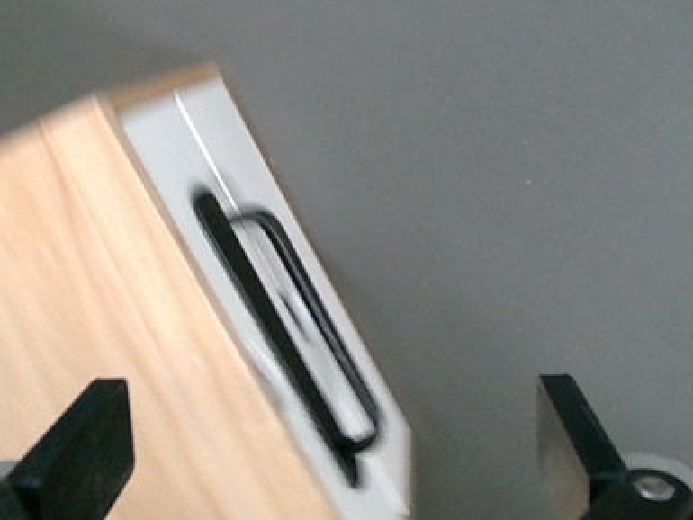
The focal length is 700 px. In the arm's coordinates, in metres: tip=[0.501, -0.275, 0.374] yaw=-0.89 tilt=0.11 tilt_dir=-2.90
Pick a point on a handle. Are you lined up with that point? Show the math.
Handle: at (319, 313)
Where the gripper would land: (390, 146)
Offset right in the picture: about -0.040 m
Offset up in the picture: about -0.083 m
Picture right, in the arm's axes = (cos(yaw), sin(yaw)) = (cos(-0.89), sin(-0.89)) = (0.629, -0.777)
Picture up, in the arm's axes = (-sin(yaw), cos(yaw)) = (0.777, 0.629)
Move = offset right * picture right + offset up * picture up = -0.040 * (0.629, -0.777) + (-0.083) * (0.777, 0.629) = (-0.090, -0.021) m
Goal = tip + move = (0.501, -0.275) + (-0.090, -0.021) = (0.411, -0.296) m
Distance to move = sqrt((-0.090)^2 + (-0.021)^2) = 0.092 m
Lined up (within 0.02 m)? 0.092 >= 0.02, so no
